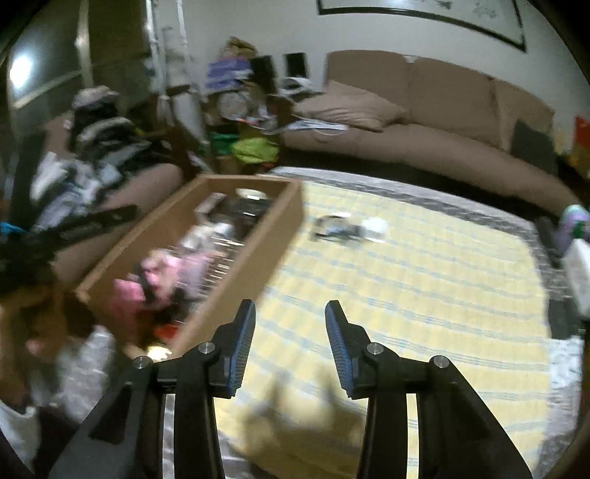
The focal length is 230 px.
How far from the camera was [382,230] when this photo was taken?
37.7cm

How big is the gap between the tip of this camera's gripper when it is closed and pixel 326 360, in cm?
14.9

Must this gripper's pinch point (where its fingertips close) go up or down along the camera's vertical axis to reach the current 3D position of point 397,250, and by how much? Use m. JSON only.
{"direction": "up", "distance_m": 0.027}

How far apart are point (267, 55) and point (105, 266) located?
1807 millimetres

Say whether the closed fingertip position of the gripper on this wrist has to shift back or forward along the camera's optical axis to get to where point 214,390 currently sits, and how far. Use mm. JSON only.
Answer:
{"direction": "back", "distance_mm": 63}

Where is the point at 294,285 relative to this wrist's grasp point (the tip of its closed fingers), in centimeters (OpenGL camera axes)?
(0.5, -2.2, -19.6)

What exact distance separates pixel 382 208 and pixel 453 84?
1.337 m

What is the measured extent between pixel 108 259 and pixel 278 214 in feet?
0.929

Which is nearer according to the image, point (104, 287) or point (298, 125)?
point (104, 287)

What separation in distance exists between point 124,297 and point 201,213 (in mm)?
236

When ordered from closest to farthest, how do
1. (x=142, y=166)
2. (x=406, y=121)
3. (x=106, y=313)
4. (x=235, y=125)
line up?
(x=106, y=313) → (x=142, y=166) → (x=406, y=121) → (x=235, y=125)

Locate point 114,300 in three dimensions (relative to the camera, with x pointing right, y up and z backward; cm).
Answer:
(-22.7, -7.2, -22.3)

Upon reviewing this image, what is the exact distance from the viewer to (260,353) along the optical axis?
0.817 feet

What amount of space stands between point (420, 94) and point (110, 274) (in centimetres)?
167.5

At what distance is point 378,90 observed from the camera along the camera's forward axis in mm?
1147

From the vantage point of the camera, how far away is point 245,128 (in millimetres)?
1294

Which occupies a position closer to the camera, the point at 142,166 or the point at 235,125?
the point at 142,166

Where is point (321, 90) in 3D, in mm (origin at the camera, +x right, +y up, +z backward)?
(243, 1180, -1428)

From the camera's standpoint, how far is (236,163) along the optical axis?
61.83 inches

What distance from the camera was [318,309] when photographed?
29.0cm

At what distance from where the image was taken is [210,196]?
1.569 feet

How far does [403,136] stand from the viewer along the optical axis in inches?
35.47

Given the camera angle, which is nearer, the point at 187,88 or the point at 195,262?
the point at 195,262

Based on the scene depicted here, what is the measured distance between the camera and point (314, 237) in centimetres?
39.9

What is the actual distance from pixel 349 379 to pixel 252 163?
143.3cm

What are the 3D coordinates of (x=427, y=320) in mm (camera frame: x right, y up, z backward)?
(184, -101, -249)

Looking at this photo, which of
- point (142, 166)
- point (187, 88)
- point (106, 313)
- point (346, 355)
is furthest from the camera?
point (187, 88)
